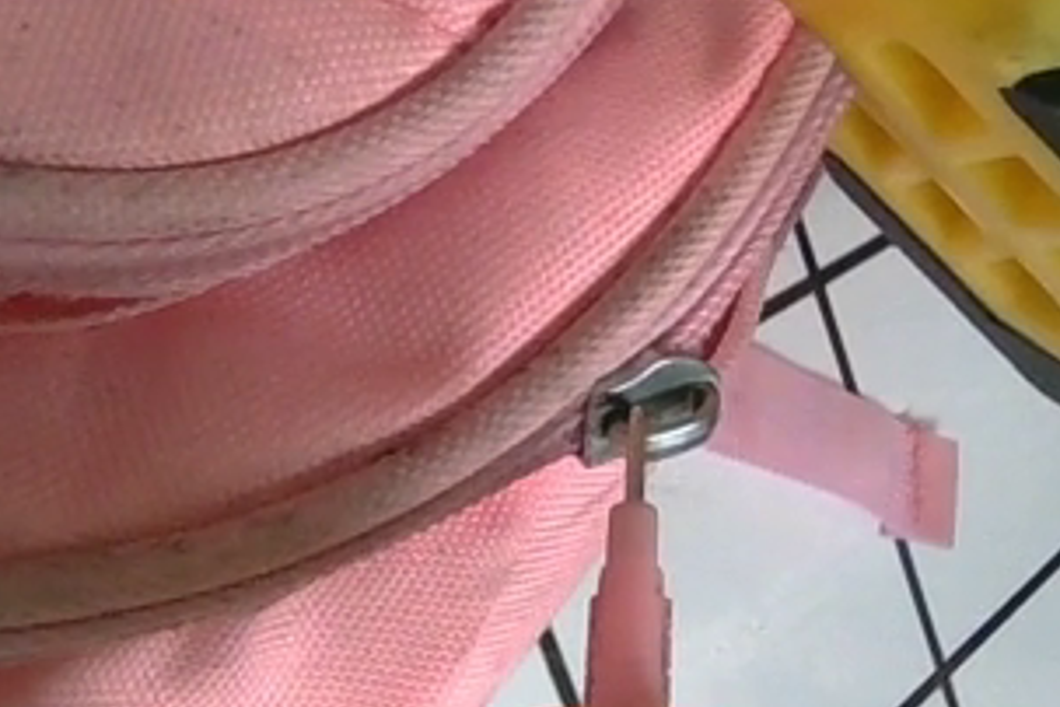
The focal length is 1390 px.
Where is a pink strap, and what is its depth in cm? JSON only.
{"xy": [795, 425], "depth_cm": 30.3}
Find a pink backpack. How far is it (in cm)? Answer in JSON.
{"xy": [106, 124], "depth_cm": 10.1}
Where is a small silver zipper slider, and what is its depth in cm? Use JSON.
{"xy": [673, 390], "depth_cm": 12.7}
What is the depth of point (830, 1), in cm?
11.2
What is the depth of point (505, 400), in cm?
12.2
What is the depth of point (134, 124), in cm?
10.1
